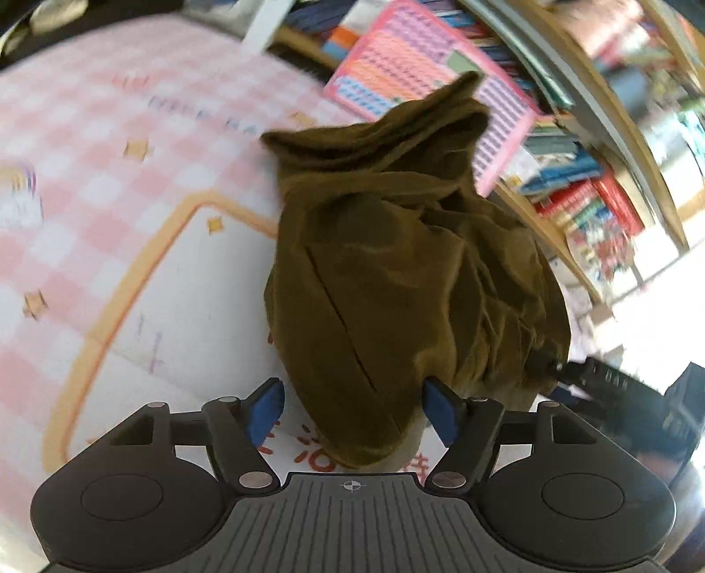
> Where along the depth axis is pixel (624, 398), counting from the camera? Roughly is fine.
0.18 m from the camera.
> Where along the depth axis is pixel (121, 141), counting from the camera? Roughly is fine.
0.19 m from the camera.
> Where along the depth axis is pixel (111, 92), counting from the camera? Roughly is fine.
0.20 m from the camera.
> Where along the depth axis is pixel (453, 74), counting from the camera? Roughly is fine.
0.39 m from the camera.
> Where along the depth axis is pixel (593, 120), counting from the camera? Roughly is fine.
0.51 m from the camera.
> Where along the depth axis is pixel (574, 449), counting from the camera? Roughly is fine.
0.06 m from the camera.
